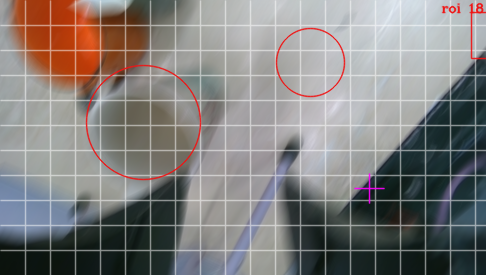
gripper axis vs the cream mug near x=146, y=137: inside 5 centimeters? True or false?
False
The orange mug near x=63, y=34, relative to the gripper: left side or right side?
Left
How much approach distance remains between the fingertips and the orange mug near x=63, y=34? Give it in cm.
18.1 centimeters
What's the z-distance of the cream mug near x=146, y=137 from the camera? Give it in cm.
24.4 centimeters
